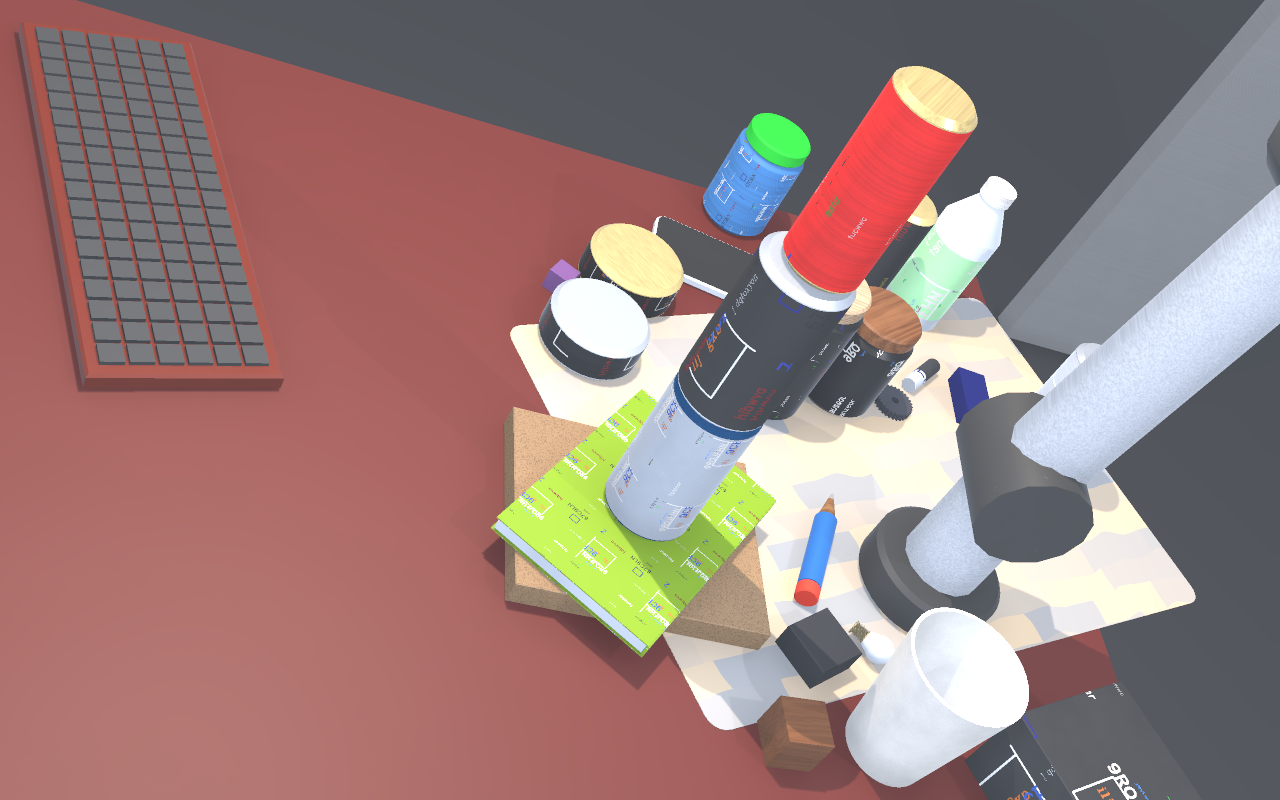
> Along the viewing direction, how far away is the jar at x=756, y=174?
Looks like 132 cm.
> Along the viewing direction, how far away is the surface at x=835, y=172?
Looks like 83 cm.
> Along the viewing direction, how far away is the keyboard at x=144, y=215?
Looks like 105 cm.
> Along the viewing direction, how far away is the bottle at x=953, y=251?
Looks like 133 cm.
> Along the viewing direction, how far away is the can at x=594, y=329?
Looks like 114 cm.
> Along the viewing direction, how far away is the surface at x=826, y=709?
Looks like 99 cm.
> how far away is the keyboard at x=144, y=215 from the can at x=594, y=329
That's roughly 34 cm.
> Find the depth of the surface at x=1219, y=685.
Maybe 241 cm.
